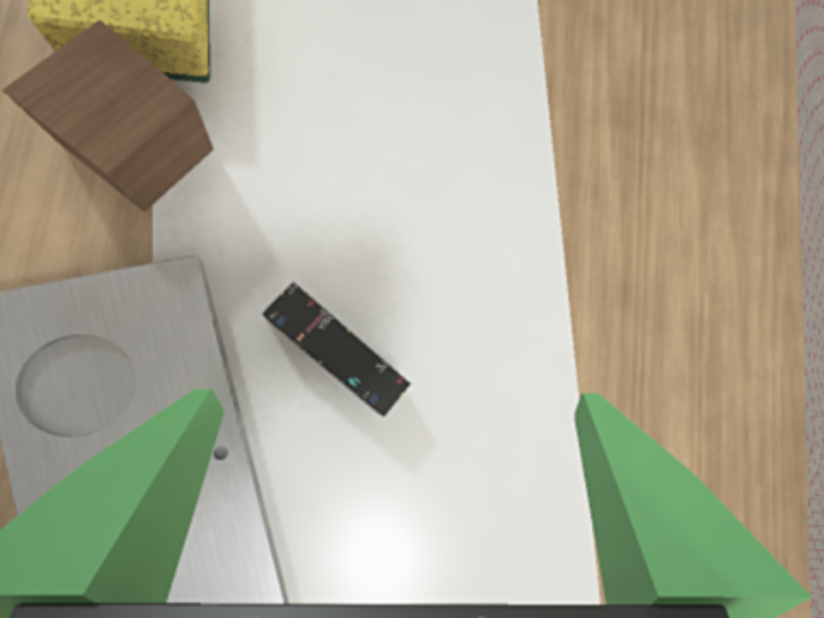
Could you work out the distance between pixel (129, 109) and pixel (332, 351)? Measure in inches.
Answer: Around 5.6 inches.
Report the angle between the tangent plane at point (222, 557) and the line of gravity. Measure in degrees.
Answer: Around 90 degrees.
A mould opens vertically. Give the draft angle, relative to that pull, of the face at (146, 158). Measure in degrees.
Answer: Around 0 degrees.
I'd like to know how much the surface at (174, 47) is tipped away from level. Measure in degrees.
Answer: Around 89 degrees.
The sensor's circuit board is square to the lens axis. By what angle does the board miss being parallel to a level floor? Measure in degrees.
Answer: Around 15 degrees.
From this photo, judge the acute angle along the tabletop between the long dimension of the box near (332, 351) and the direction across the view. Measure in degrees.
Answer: Around 41 degrees.
